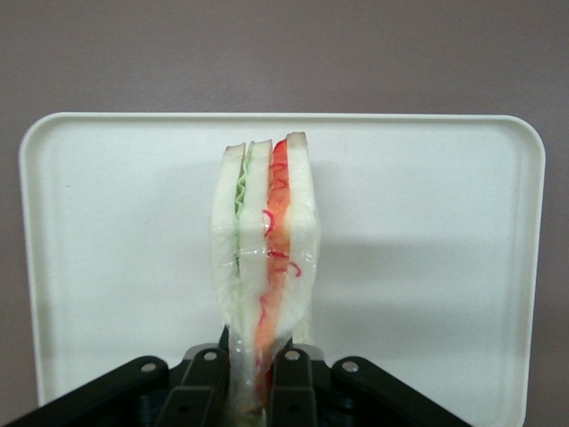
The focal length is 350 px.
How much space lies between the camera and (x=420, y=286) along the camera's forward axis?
269mm

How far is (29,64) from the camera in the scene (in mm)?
252

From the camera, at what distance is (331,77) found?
256 mm

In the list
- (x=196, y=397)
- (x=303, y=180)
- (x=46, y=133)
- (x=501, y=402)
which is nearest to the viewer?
(x=196, y=397)

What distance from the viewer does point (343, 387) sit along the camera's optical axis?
10.3 centimetres

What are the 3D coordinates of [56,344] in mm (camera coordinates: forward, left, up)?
(268, 176, -101)

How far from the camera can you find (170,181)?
25.9cm

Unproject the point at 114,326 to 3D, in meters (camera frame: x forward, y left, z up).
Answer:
(0.268, 0.132, -0.087)

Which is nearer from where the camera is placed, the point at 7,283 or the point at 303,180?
the point at 303,180

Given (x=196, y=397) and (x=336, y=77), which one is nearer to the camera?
(x=196, y=397)

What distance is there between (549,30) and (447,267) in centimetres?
19.0

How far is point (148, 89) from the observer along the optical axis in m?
0.255

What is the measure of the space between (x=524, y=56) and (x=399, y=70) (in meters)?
0.094

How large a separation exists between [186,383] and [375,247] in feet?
0.635

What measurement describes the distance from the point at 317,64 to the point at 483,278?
0.209 metres

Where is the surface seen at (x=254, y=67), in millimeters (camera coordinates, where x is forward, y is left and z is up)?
(254, 22, 107)

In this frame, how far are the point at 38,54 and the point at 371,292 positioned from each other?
30.2 centimetres

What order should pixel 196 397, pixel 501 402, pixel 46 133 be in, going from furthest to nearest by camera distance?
pixel 501 402 > pixel 46 133 > pixel 196 397

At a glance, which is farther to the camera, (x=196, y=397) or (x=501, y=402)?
(x=501, y=402)

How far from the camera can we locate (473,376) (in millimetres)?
277

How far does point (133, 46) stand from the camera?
0.252 meters

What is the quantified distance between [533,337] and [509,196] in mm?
117

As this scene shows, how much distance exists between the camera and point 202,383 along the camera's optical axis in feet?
0.333
